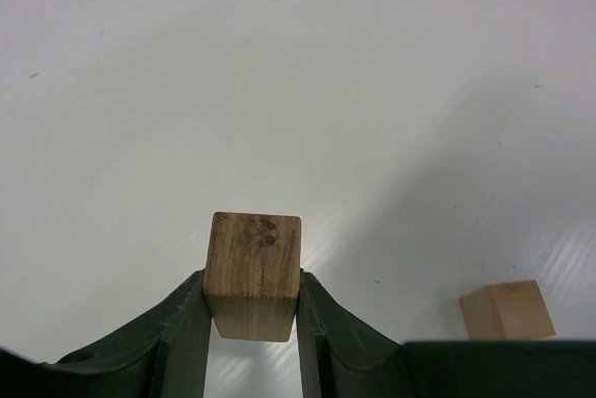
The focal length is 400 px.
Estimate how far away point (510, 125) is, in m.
0.294
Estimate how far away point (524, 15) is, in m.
0.345
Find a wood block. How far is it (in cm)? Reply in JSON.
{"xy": [254, 250], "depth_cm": 12.8}
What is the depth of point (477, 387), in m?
0.032
